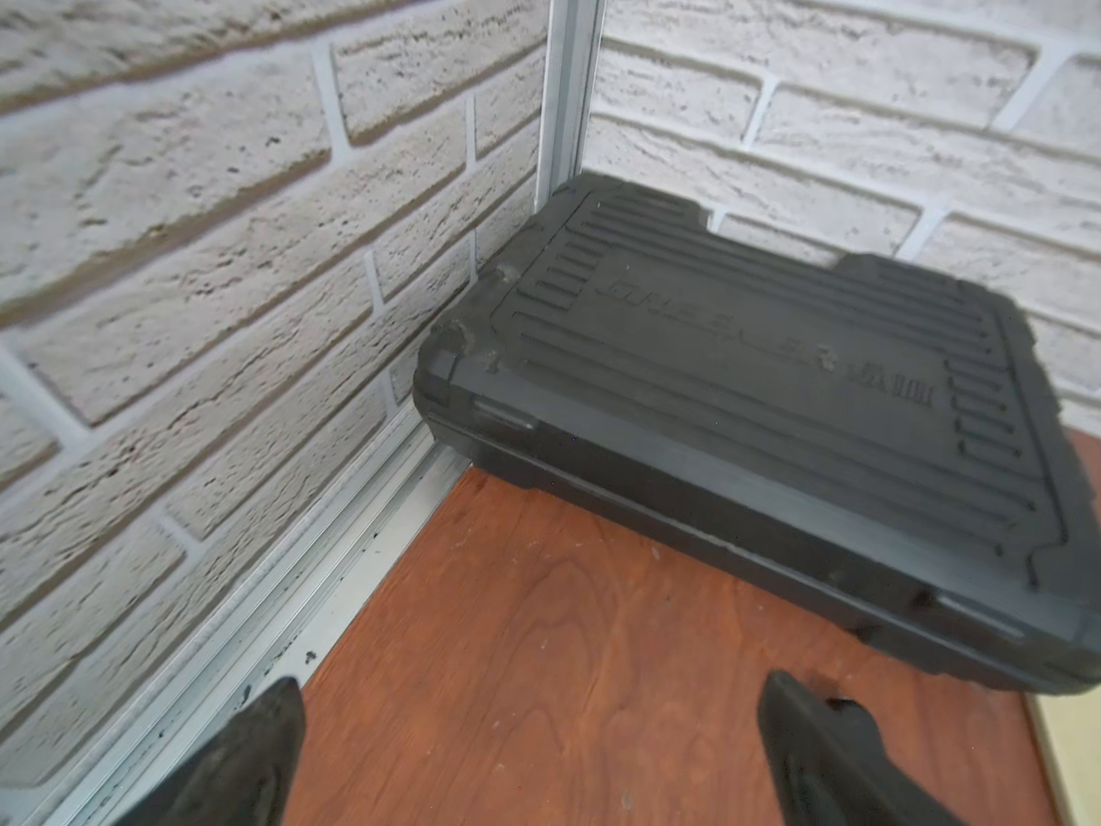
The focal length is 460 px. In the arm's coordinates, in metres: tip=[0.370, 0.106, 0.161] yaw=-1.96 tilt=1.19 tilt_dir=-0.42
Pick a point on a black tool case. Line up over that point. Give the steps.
Black tool case: at (744, 401)
Spot straight below the gripper: (512, 775)
Error right in the picture ~ 0.121 m
Error up in the picture ~ 0.150 m
Picture right, in the arm's axes = (cos(yaw), sin(yaw)) = (cos(-1.96), sin(-1.96)) = (-0.379, -0.925)
Picture up, in the arm's axes = (-sin(yaw), cos(yaw)) = (0.925, -0.379)
Move = error right * picture right + error up * picture up = 0.121 * (-0.379, -0.925) + 0.150 * (0.925, -0.379) = (0.093, -0.169) m
New position = tip + move = (0.370, 0.106) + (0.093, -0.169) = (0.463, -0.063) m
Distance to move = sqrt(0.093**2 + (-0.169)**2) = 0.193 m
Lined up to begin with (within 0.02 m)? 0.193 >= 0.02, so no
